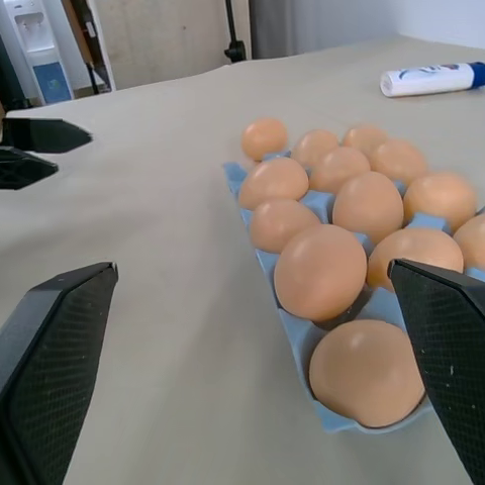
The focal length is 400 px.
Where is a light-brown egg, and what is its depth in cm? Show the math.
Position in the image: (369, 209)
Edge pixels: (339, 190), (402, 220)
Size in pixels = √((402 − 339)² + (220 − 190)²) = 70 px
True size ≈ 4.1 cm
Distance = focal length × true size ÷ size in pixels = 400 × 4.1 ÷ 70 = 23.4 cm
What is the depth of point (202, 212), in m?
0.331
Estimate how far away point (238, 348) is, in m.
0.212
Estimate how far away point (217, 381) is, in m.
0.196
